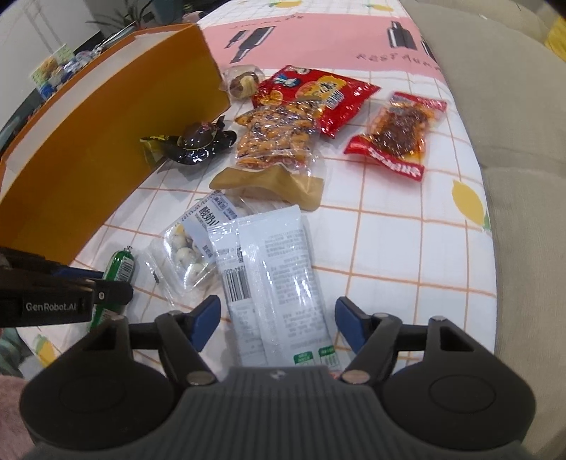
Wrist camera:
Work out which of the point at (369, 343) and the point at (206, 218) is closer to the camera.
point at (369, 343)
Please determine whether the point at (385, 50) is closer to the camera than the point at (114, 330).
nope
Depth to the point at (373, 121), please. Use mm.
220
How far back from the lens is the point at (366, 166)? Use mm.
206
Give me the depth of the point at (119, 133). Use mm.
201
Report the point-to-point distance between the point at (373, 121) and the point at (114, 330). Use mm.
249
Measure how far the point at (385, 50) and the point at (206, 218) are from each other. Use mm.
351
